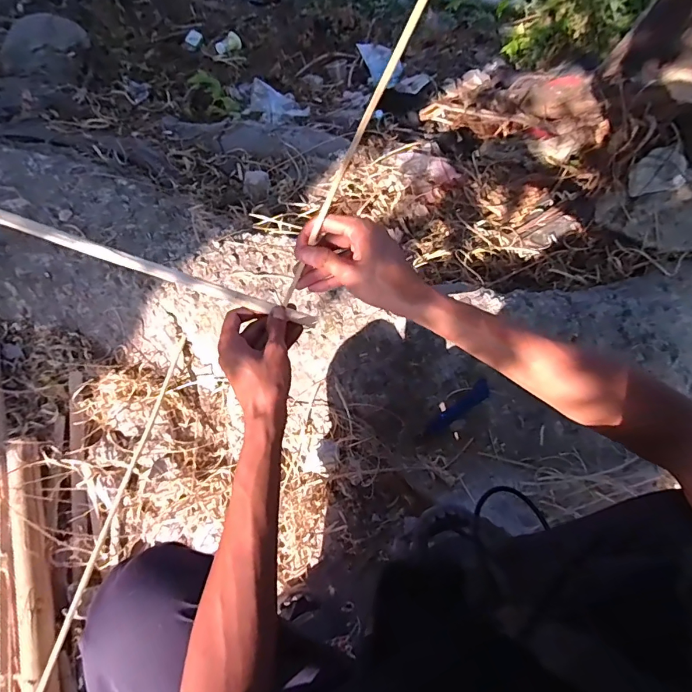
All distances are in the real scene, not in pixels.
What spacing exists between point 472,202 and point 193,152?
2.759 feet

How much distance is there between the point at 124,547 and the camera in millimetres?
747

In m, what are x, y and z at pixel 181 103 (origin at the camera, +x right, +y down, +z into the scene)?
(-0.589, -0.866, 1.539)

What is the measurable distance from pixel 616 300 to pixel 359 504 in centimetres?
67.0

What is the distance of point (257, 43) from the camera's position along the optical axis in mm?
1841

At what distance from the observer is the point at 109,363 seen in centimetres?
88.6

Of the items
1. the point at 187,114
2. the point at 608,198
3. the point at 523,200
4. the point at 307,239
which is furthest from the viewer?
the point at 187,114

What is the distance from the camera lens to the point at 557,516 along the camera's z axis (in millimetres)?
753

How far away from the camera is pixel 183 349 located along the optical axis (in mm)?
896

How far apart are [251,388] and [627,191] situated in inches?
40.13

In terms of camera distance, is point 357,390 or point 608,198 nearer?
point 357,390

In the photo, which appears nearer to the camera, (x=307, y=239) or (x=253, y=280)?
(x=307, y=239)

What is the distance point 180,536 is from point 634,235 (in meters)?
1.171

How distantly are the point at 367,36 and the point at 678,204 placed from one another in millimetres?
1750

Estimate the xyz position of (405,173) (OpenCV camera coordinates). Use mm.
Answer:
(167, -481, 1202)

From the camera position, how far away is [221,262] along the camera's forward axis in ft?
2.963

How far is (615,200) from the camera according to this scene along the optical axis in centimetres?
101.0

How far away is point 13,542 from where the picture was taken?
0.712 metres

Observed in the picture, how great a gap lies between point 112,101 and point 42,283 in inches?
34.71

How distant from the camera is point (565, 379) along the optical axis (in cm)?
40.1

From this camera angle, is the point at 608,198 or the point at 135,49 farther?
the point at 135,49

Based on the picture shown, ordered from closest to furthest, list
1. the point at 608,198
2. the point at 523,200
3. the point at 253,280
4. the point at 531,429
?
the point at 531,429 < the point at 253,280 < the point at 608,198 < the point at 523,200

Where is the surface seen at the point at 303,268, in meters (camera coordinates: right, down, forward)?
(-0.047, -0.086, 0.476)
